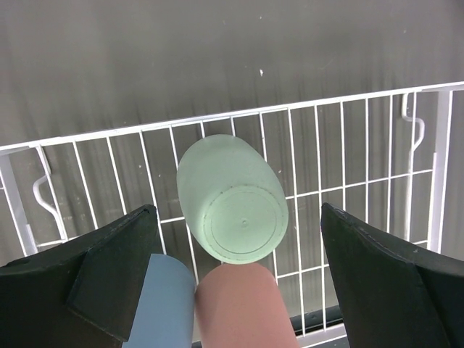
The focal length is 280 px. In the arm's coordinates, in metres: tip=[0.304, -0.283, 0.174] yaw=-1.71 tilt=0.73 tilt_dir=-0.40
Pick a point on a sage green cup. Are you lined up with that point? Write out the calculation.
Sage green cup: pixel (233, 201)
Spot straight below the gripper: (235, 208)
Error right in the picture ≈ -0.002 m
Error up in the picture ≈ 0.004 m
Picture right, in the arm's axes = (cos(yaw), sin(yaw)) = (cos(-1.71), sin(-1.71)) = (-0.139, -0.990)
Picture up, in the arm's axes = (-sin(yaw), cos(yaw)) = (0.990, -0.139)
Move = error right * picture right + error up * picture up = -0.002 * (-0.139, -0.990) + 0.004 * (0.990, -0.139) = (0.004, 0.001) m
Goal = tip + move = (0.304, -0.283) + (0.004, 0.001) = (0.308, -0.282) m
Length of the move = sqrt(0.004^2 + 0.001^2) = 0.004 m
Lined up (within 0.02 m)? 0.004 < 0.02, so yes
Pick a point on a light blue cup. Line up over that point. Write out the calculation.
Light blue cup: pixel (163, 322)
Spot straight below the gripper: (235, 208)
Error right in the picture ≈ -0.045 m
Error up in the picture ≈ -0.086 m
Picture right, in the arm's axes = (cos(yaw), sin(yaw)) = (cos(-1.71), sin(-1.71)) = (-0.139, -0.990)
Picture up, in the arm's axes = (-sin(yaw), cos(yaw)) = (0.990, -0.139)
Move = error right * picture right + error up * picture up = -0.045 * (-0.139, -0.990) + (-0.086) * (0.990, -0.139) = (-0.079, 0.057) m
Goal = tip + move = (0.304, -0.283) + (-0.079, 0.057) = (0.225, -0.226) m
Length of the move = sqrt((-0.079)^2 + 0.057^2) = 0.097 m
Already lined up (within 0.02 m)? 0.097 >= 0.02, so no
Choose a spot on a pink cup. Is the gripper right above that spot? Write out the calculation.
Pink cup: pixel (241, 311)
Spot straight below the gripper: (235, 208)
Error right in the picture ≈ 0.013 m
Error up in the picture ≈ -0.098 m
Picture right, in the arm's axes = (cos(yaw), sin(yaw)) = (cos(-1.71), sin(-1.71)) = (-0.139, -0.990)
Picture up, in the arm's axes = (-sin(yaw), cos(yaw)) = (0.990, -0.139)
Move = error right * picture right + error up * picture up = 0.013 * (-0.139, -0.990) + (-0.098) * (0.990, -0.139) = (-0.099, 0.001) m
Goal = tip + move = (0.304, -0.283) + (-0.099, 0.001) = (0.205, -0.282) m
Length of the move = sqrt((-0.099)^2 + 0.001^2) = 0.099 m
Lined up (within 0.02 m)? 0.099 >= 0.02, so no
